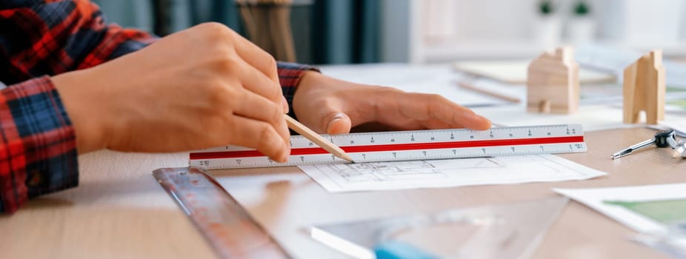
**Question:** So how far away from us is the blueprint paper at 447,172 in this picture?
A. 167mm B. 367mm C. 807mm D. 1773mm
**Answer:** C

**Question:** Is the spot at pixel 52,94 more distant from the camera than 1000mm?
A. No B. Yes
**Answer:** A

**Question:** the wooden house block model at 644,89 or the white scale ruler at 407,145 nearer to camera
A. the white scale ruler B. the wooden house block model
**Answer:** A

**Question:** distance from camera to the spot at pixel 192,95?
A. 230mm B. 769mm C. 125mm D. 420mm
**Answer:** B

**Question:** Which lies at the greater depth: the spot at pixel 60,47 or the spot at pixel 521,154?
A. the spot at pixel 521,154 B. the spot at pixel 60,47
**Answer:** B

